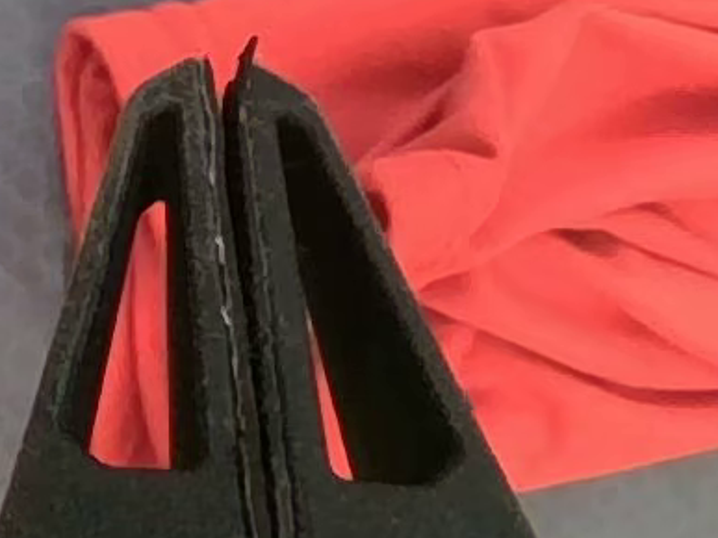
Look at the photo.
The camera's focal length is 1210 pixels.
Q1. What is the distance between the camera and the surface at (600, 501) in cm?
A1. Somewhere near 31.3 cm.

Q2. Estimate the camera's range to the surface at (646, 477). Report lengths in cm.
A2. Maybe 31.7 cm.

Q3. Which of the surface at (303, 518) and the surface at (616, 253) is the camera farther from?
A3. The surface at (616, 253).

